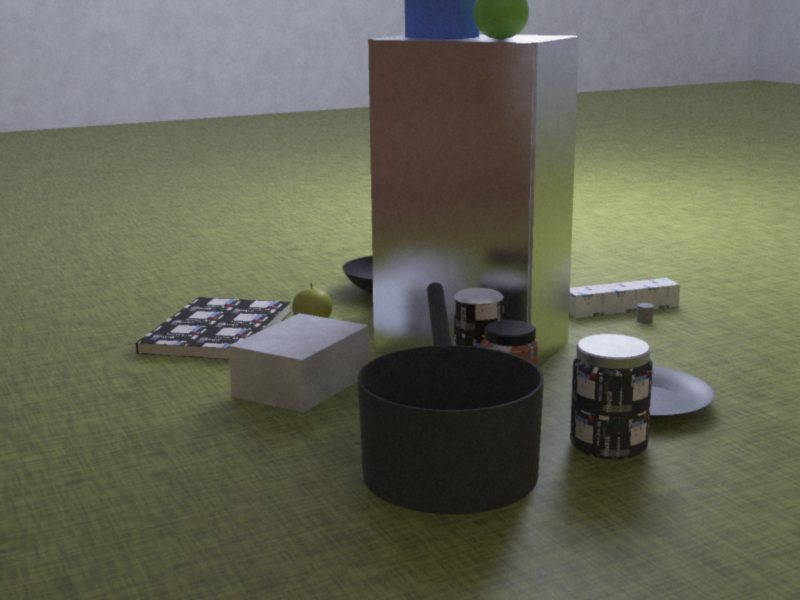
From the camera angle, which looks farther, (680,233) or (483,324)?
(680,233)

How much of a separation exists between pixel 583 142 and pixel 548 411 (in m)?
2.34

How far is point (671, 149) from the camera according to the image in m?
3.39

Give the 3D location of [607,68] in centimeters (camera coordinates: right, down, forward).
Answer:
(100.0, -111.5, 515.9)

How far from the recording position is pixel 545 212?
1449mm

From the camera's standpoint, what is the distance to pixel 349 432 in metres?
1.30

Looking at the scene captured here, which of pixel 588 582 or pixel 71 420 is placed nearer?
pixel 588 582

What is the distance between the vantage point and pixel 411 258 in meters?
1.51

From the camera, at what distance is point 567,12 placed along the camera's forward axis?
195.90 inches

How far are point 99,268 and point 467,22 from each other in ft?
3.13

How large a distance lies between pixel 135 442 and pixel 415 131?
1.813 ft

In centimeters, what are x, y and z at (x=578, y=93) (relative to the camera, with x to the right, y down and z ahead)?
(84.4, -97.6, 506.4)

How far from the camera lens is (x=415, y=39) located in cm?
144.7

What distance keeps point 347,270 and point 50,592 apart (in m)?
1.00

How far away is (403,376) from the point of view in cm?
124.2

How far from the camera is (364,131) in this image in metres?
3.88

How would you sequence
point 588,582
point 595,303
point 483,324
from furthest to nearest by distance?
point 595,303 > point 483,324 > point 588,582
